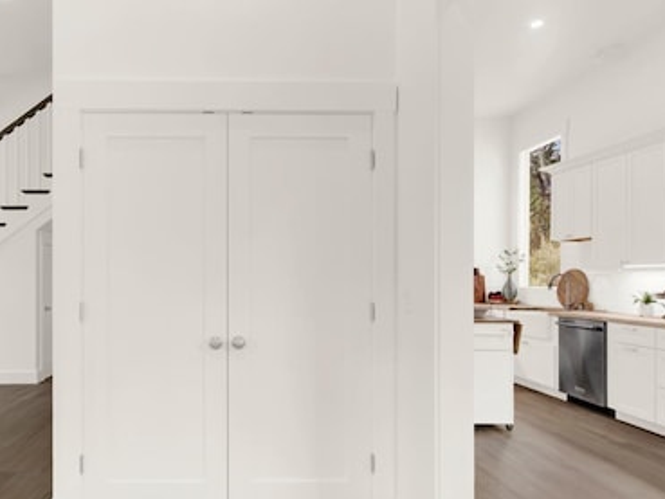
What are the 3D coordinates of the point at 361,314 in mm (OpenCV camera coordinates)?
(130, 339, 2746)

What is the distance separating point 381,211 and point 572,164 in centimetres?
434

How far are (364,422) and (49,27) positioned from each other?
17.8ft

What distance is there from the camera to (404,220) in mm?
2675

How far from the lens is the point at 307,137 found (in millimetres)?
2760

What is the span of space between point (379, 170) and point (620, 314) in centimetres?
420

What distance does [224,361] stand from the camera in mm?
2615

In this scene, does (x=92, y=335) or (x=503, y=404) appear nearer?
(x=92, y=335)

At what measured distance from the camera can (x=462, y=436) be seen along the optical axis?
2.24 m

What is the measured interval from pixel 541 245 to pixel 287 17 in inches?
223

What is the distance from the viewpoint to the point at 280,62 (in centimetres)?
275

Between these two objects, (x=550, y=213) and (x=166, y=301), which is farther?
(x=550, y=213)

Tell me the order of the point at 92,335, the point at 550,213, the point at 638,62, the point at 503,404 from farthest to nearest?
the point at 550,213 → the point at 638,62 → the point at 503,404 → the point at 92,335

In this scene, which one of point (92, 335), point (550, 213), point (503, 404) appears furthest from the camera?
point (550, 213)

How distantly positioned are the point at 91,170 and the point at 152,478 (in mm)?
1602

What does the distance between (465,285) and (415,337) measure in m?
0.37

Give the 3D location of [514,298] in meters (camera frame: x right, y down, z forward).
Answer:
(2.33, 0.67, 7.45)

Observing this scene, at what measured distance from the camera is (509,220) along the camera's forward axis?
793cm

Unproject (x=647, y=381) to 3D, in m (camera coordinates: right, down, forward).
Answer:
(2.58, 1.12, 4.86)

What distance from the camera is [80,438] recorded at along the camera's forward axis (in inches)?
95.2

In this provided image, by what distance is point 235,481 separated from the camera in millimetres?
2582

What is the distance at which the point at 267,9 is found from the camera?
2741mm

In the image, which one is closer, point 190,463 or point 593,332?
point 190,463
